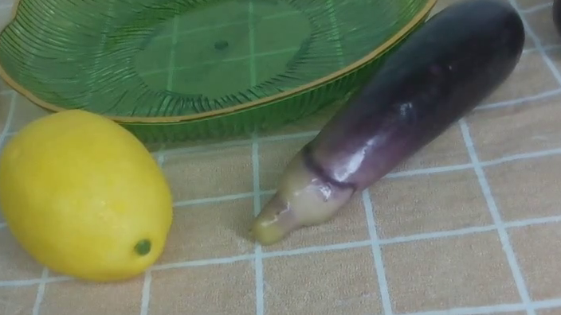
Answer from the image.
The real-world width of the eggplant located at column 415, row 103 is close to 4 cm.
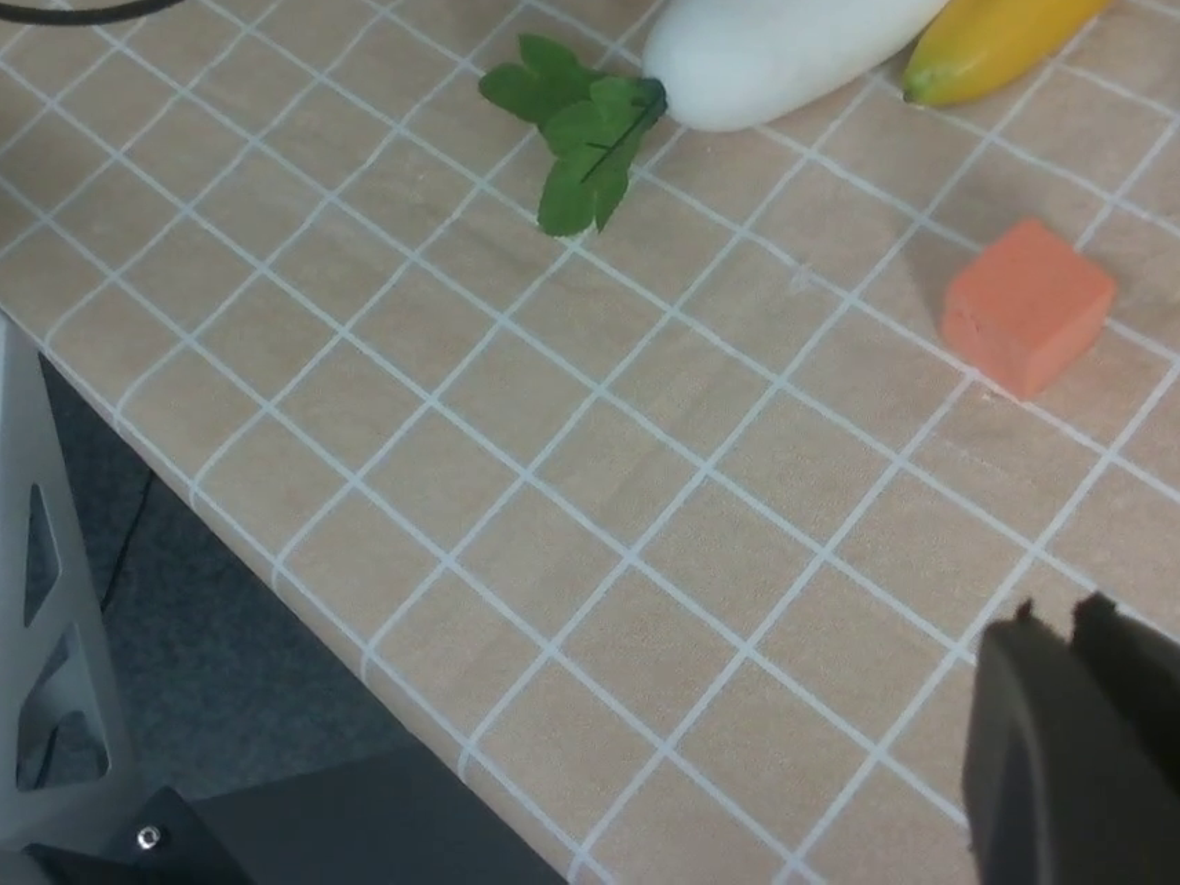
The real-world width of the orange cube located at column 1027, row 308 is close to 5 cm.
